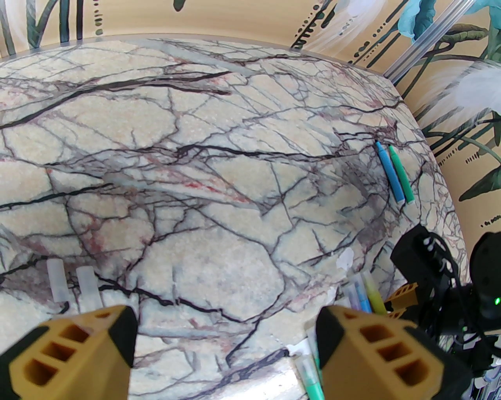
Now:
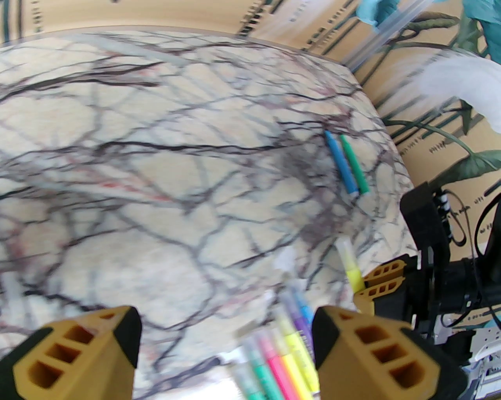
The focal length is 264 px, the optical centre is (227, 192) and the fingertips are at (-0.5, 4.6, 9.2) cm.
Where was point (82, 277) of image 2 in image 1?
[164, 272]
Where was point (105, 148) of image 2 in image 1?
[185, 150]
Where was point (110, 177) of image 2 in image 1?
[192, 178]
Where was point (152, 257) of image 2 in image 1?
[233, 254]
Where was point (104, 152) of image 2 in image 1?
[184, 154]
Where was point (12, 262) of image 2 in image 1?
[88, 257]
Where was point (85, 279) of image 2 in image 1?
[167, 274]
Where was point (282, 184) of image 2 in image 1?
[342, 190]
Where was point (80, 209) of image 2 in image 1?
[163, 207]
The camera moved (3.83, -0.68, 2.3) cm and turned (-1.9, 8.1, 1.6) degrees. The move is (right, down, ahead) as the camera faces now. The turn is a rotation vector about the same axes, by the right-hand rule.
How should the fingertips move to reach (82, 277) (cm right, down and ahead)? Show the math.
In image 1: (164, 272)
Lens distortion: too large to triangulate
Depth ≈ 18.1 cm
Right of the camera ≈ -11.9 cm
Down from the camera ≈ 7.1 cm
From the fingertips = (right, down, depth) - fingertips = (-11.9, 7.1, 18.1) - (-0.5, 4.6, 9.2) = (-11.4, 2.5, 8.9) cm
If I closed now, would that point be between the fingertips? no
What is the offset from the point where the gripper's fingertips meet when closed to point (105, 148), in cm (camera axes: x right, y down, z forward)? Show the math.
In image 1: (185, 150)
Lens distortion: too large to triangulate
Depth ≈ 23.3 cm
Right of the camera ≈ -11.8 cm
Down from the camera ≈ -4.2 cm
From the fingertips = (right, down, depth) - fingertips = (-11.8, -4.2, 23.3) - (-0.5, 4.6, 9.2) = (-11.3, -8.8, 14.1) cm
If I closed now, would that point be between the fingertips? no
